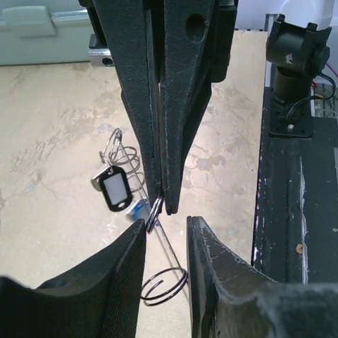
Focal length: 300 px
Work out how far the surface at [35, 156] is from the camera's viewpoint. Write numbers in words.
=> Fifty-four centimetres.
If I'm looking through this camera, how far away is the surface at [31, 194]? Write numbers in words.
=> Forty-nine centimetres.
Which lies at the greater depth: the surface at [308, 203] or the surface at [208, 260]?
=> The surface at [308, 203].
Give me the direct distance from the surface at [35, 156] to the surface at [211, 163]. Write numbers in words.
=> Thirty-one centimetres.
